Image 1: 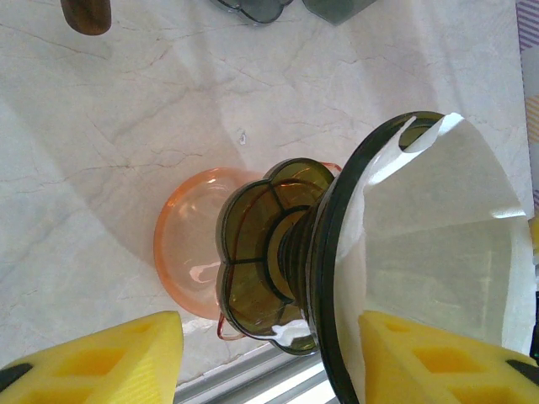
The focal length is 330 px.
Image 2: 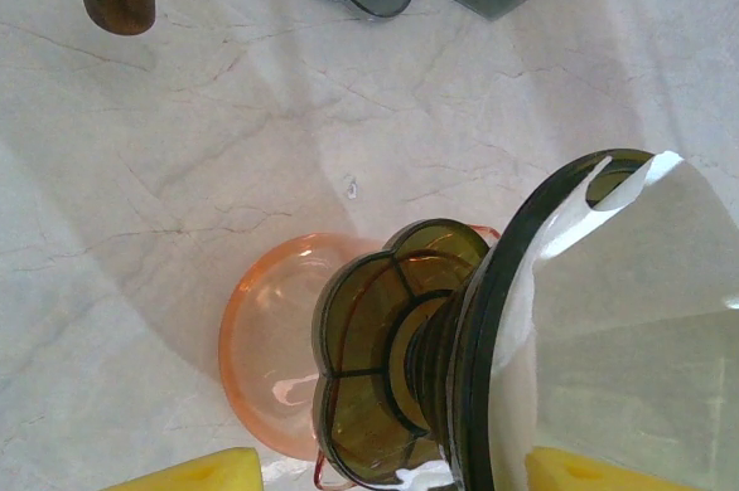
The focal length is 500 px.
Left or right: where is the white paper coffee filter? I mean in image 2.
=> Right
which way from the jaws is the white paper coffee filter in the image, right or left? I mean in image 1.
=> Right
